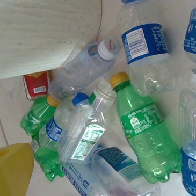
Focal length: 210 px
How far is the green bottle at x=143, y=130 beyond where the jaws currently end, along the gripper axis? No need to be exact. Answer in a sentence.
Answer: Along the gripper's pointing direction, the green bottle at x=143, y=130 lies ahead of the fingertips by 15 centimeters.
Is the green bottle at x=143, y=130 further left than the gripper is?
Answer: No.
